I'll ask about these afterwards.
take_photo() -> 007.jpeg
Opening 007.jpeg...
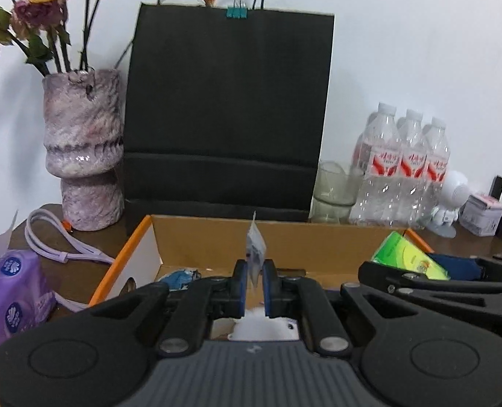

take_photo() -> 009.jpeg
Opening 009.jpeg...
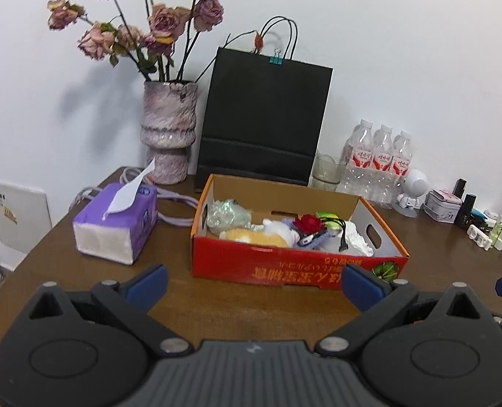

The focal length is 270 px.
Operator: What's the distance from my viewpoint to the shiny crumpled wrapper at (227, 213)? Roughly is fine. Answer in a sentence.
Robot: The distance between the lens and the shiny crumpled wrapper at (227, 213) is 18 inches.
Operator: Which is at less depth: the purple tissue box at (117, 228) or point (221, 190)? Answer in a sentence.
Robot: Weighing the purple tissue box at (117, 228) against point (221, 190) for camera distance, the nearer is the purple tissue box at (117, 228).
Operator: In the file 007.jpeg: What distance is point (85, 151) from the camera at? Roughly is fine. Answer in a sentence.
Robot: The camera depth at point (85, 151) is 13 inches.
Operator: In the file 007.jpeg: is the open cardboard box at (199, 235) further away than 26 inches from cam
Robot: no
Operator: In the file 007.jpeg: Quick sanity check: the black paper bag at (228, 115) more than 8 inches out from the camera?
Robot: yes
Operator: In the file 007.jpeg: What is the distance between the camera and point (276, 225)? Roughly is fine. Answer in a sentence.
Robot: The range from the camera to point (276, 225) is 12 inches.
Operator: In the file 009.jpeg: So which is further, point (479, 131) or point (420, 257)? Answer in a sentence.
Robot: Comparing how far point (479, 131) and point (420, 257) are from the camera, the farther is point (479, 131).
